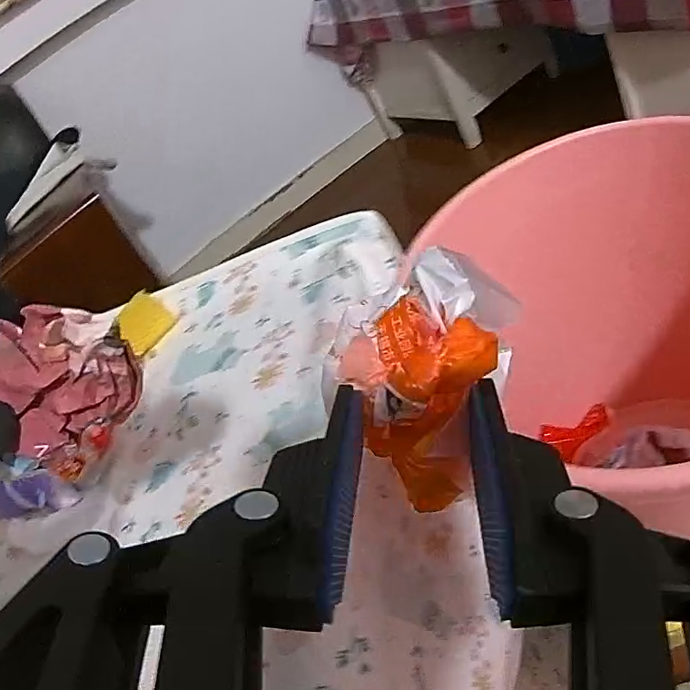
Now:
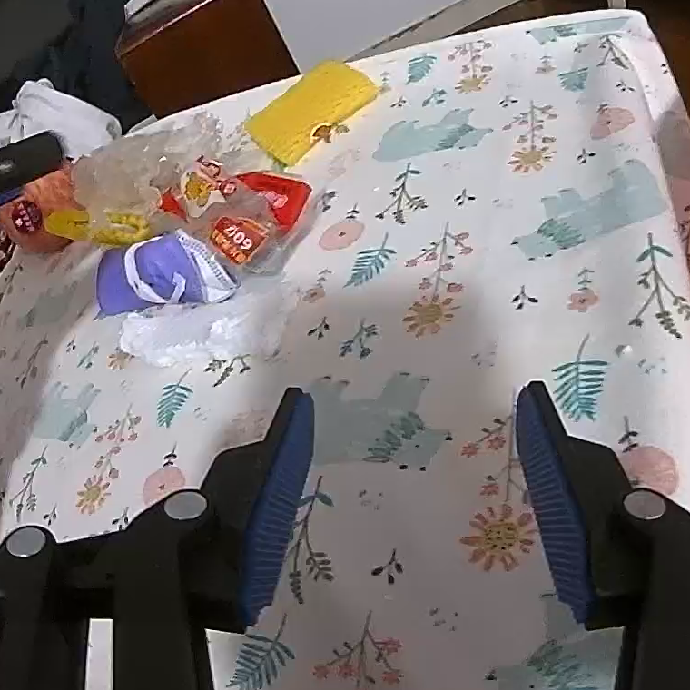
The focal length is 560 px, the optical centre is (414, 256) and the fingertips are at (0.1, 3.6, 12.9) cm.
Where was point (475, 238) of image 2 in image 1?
[224, 449]
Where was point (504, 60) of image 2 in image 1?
[266, 278]
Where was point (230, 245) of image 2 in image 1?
[64, 468]
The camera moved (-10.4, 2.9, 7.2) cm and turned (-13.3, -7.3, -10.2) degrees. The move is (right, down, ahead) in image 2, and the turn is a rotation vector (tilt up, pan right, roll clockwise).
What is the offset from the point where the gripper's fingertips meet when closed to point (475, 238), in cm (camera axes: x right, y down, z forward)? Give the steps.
Same point in image 1: (224, 449)
Lens distortion: too large to triangulate
Estimated depth: about 23.4 cm
Right of the camera = (x - centre x) * depth / focal length = (475 - 414) * 23.4 / 560 = 2.5 cm
Down from the camera = (y - centre y) * depth / focal length = (238 - 256) * 23.4 / 560 = -0.8 cm
From the fingertips = (right, down, depth) - fingertips = (2.5, -0.8, 23.4) - (0.1, 3.6, 12.9) = (2.4, -4.4, 10.5) cm
Is that point where the fingertips would close? no
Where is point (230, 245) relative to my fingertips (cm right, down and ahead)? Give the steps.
Same point in image 1: (64, 468)
Lens distortion: too large to triangulate
Estimated depth: about 23.8 cm
Right of the camera: about -8.2 cm
Down from the camera: about -0.5 cm
From the fingertips = (right, down, depth) - fingertips = (-8.2, -0.5, 23.8) - (0.1, 3.6, 12.9) = (-8.3, -4.1, 10.9) cm
Is that point where the fingertips would close? no
